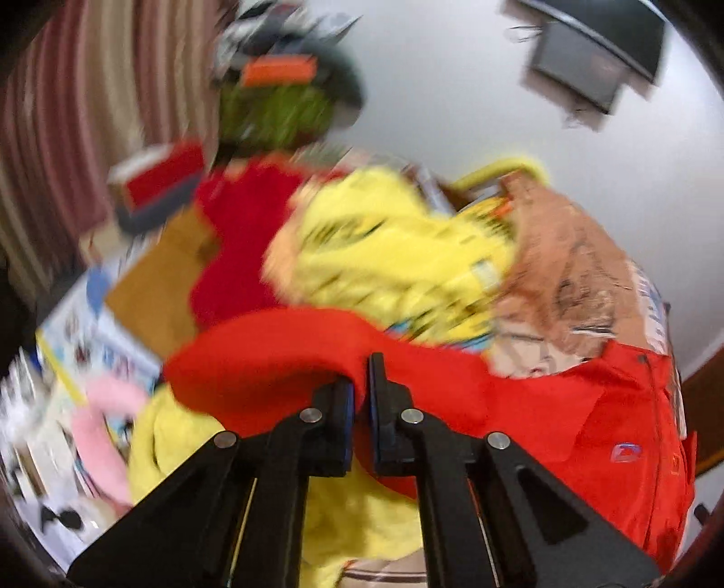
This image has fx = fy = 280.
Query: What's the distance to pixel (x=405, y=452) from the camera position?
Result: Close to 2.6 inches.
Query: Estimate the distance from the camera to pixel (x=514, y=193).
Result: Estimated at 15.5 inches.
Query: Depth to pixel (x=295, y=285), please.
Result: Maybe 9.6 inches.
Query: As seen in the photo, which lies farther from the camera: pixel (x=534, y=191) or pixel (x=242, y=205)?
Result: Farther: pixel (x=534, y=191)
